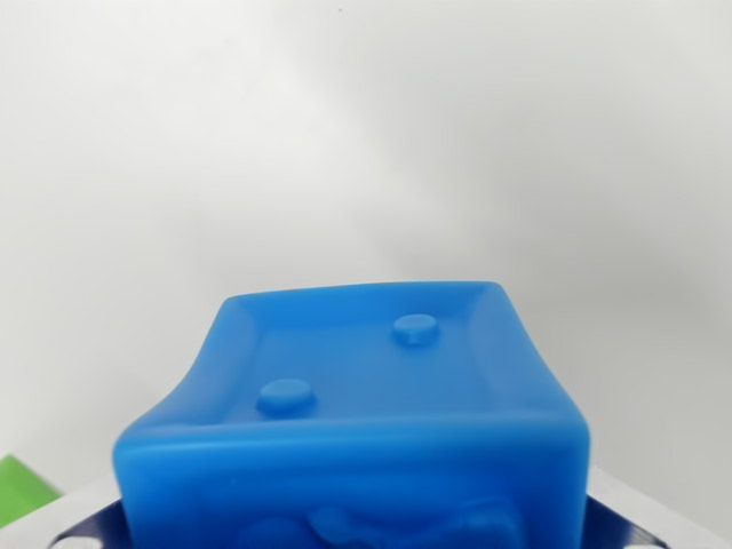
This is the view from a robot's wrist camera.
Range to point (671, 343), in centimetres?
23.2 cm
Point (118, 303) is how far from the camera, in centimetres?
22.5 cm
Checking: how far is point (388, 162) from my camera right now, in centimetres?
21.1 cm
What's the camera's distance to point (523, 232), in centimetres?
21.9 cm
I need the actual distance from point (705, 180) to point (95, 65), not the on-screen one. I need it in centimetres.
22.1 cm
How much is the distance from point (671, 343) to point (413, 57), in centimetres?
15.0 cm
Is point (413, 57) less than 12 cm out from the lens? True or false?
False
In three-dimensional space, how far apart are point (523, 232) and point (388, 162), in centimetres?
5.7 cm
